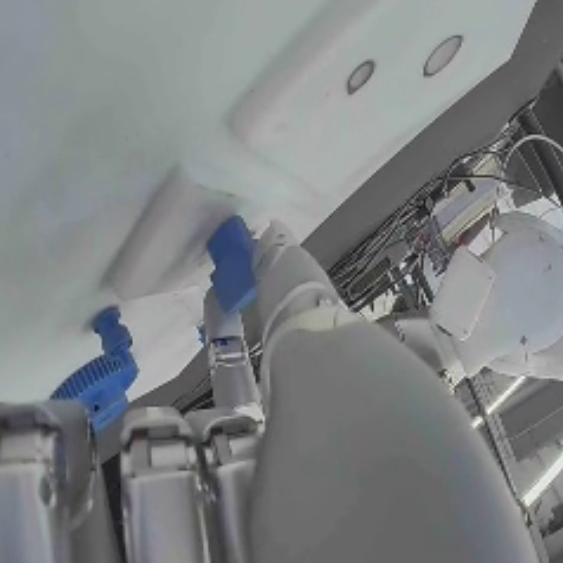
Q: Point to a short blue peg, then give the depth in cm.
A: (230, 259), 13.5 cm
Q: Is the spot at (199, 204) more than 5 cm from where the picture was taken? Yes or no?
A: Yes.
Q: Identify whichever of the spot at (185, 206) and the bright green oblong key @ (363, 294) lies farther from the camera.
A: No bright green oblong key in view, so I can't say.
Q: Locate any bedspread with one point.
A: This photo doesn't show any bedspread.
